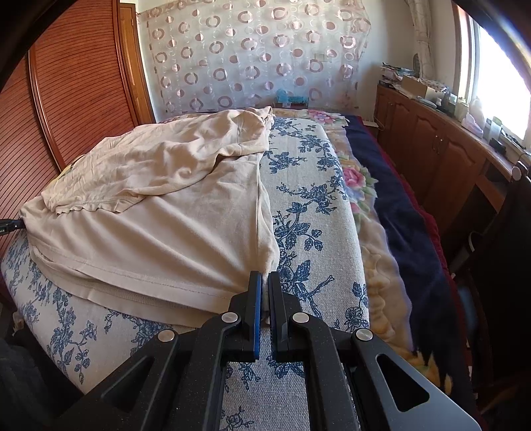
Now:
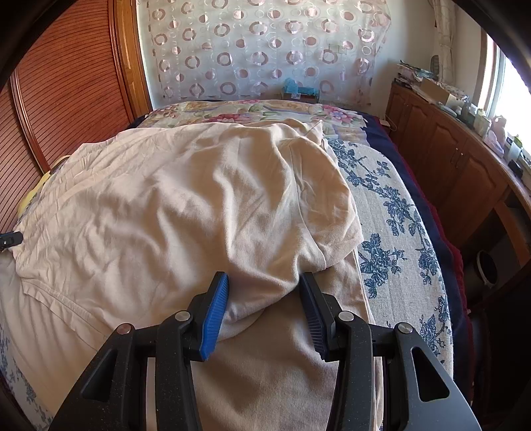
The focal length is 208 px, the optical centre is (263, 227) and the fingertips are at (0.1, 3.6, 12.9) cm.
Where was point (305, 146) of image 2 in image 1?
[246, 115]
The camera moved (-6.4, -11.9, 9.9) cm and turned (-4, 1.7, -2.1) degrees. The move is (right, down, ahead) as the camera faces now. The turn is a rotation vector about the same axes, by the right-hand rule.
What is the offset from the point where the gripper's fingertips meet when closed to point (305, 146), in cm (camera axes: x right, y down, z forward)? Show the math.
Same point in image 1: (246, 115)
Lens distortion: too large to triangulate
Estimated depth ≈ 17.9 cm
Right of the camera ≈ 3.9 cm
Down from the camera ≈ -7.5 cm
Offset = (right, down, depth) − fingertips = (3.9, -7.5, 17.9) − (0.1, 3.6, 12.9) = (3.8, -11.1, 5.0) cm
Would the fingertips close on that exact spot? no
